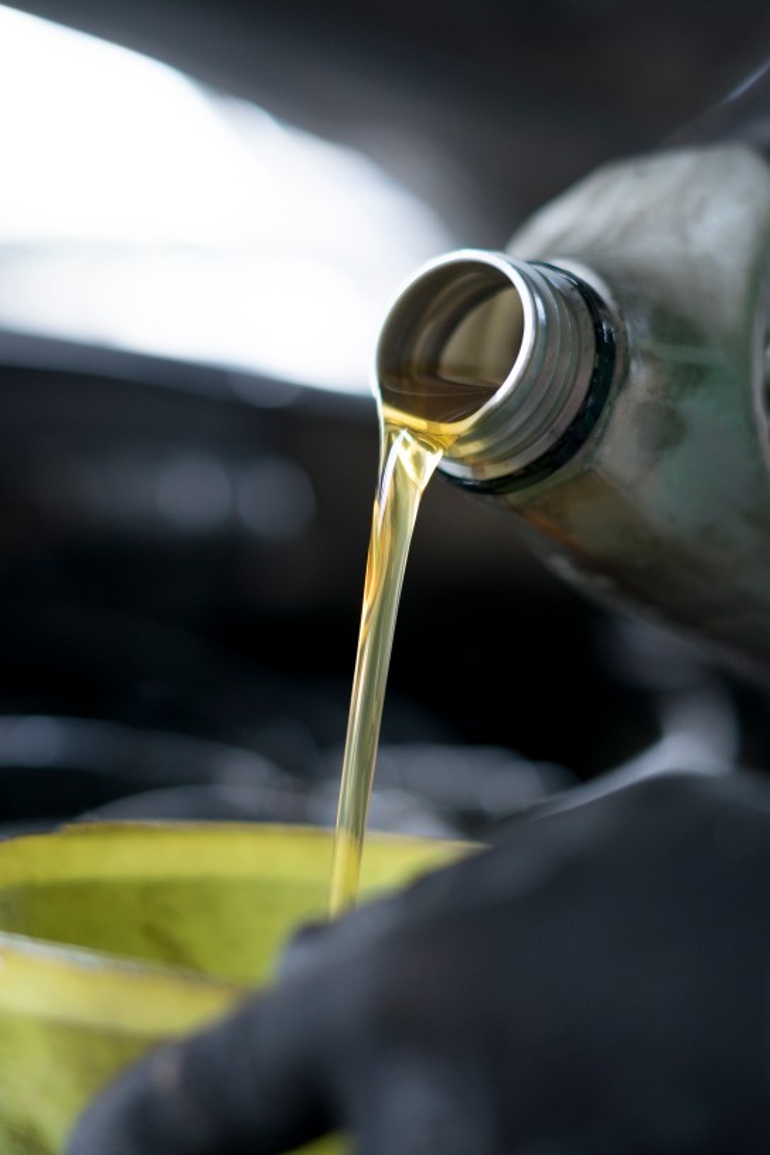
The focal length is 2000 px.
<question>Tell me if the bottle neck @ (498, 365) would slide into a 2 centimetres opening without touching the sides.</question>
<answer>No</answer>
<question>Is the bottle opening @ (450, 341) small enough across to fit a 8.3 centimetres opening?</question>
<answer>Yes</answer>
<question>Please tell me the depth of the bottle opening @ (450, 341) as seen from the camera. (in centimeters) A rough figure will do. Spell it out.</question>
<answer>Forty-two centimetres</answer>
